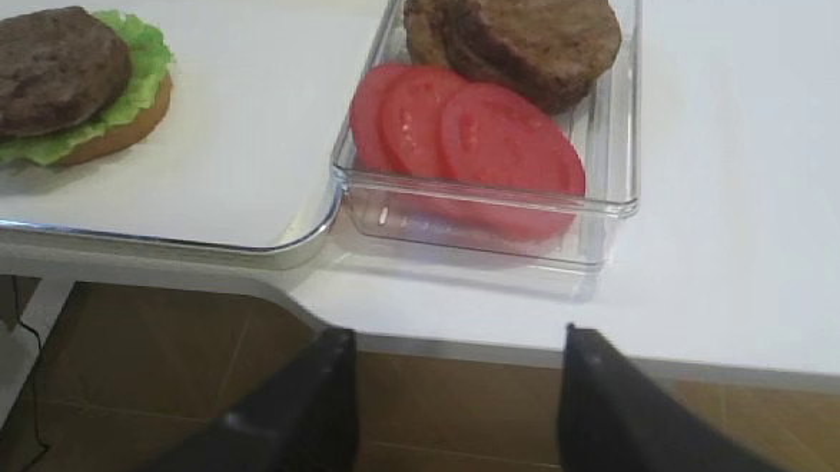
### I need to point straight at the brown patty @ column 530, row 15. How much left/right, how much up/down? Reply in plain English.
3.8 centimetres to the right and 4.6 centimetres up should do it.

### How much should the claw move across and up or down to aim at the hamburger @ column 83, row 77? Reply in plain English.
Roughly 17.9 centimetres to the left and 2.0 centimetres up.

### camera to the brown patty @ column 530, row 15 distance pls
Reply in plain English.
Approximately 37.2 centimetres.

### From the camera, how far is the hamburger @ column 83, row 77? Reply in plain English.
That's 33.8 centimetres.

